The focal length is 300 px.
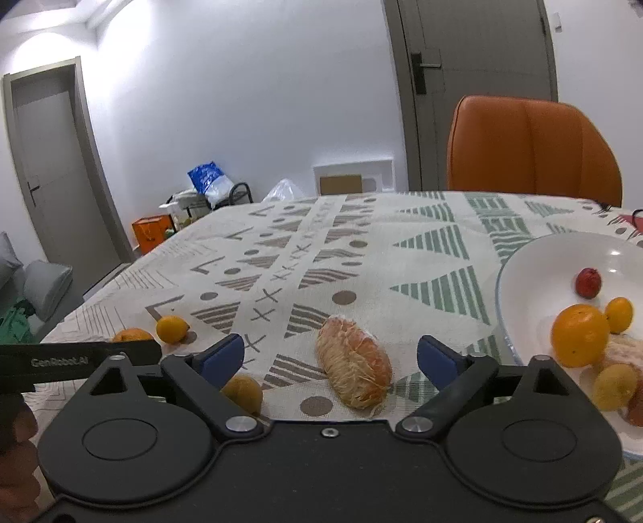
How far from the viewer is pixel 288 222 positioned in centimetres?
40.9

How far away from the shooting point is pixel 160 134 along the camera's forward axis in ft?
6.009

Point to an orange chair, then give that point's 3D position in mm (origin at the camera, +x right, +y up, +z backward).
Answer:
[533,149], at (479, 273, -551)

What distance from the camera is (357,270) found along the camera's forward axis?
263 mm

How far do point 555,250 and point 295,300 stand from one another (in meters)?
0.218

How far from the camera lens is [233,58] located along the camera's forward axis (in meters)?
1.436

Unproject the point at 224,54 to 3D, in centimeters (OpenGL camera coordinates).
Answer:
(-65.5, 129.8, -143.2)

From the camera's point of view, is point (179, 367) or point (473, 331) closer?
point (179, 367)

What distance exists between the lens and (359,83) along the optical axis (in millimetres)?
1373

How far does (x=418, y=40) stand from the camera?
1.160 meters

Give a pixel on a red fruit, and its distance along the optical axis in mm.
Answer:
[588, 283], 167 mm

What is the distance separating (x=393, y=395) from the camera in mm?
155

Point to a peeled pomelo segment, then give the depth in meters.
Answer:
(354, 372), 0.160 meters

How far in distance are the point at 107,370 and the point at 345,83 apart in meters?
1.667

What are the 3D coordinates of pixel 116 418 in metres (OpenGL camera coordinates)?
(-0.048, -0.034, -0.048)

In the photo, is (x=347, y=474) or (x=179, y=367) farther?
(x=179, y=367)

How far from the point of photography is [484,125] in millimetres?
541

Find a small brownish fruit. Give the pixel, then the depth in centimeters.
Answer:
[243, 392], 15.2 centimeters

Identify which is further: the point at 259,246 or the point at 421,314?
the point at 259,246

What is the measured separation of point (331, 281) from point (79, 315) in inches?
12.87

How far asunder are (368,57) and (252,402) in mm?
1636

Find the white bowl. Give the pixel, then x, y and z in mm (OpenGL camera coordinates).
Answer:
[535,258], at (153, 5, -187)
